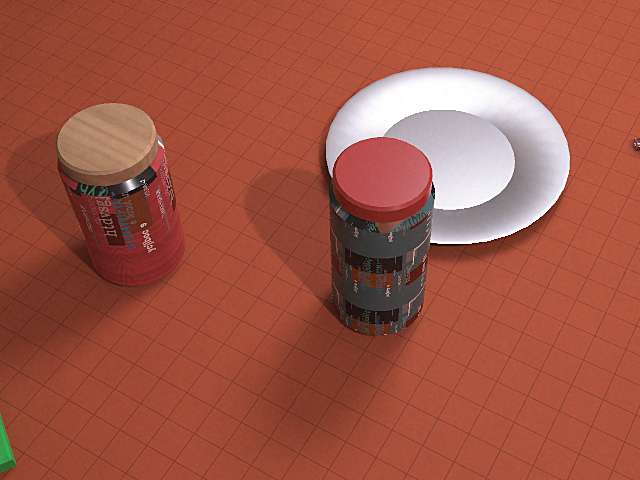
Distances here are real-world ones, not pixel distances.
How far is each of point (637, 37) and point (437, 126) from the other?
0.769 feet

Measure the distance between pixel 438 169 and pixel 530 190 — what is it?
0.260 ft

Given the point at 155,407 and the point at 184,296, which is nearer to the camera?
the point at 155,407

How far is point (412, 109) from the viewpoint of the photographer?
0.823m

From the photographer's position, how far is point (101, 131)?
637mm

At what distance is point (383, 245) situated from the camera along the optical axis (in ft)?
1.941

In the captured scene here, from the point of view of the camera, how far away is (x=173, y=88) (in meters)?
0.857

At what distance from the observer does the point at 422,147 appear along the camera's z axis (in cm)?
79.6

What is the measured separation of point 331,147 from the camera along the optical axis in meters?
0.785

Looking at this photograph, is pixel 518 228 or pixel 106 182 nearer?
pixel 106 182

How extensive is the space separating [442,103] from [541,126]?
91mm

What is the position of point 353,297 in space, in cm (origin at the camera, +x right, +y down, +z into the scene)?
(2.4, 4.1, 64.8)

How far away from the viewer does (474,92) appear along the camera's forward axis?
82.7 centimetres

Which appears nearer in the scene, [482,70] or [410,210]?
[410,210]

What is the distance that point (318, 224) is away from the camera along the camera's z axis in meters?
0.751

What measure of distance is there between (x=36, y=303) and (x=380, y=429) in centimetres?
28.4

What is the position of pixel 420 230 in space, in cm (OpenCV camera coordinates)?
(6.5, -0.6, 59.5)
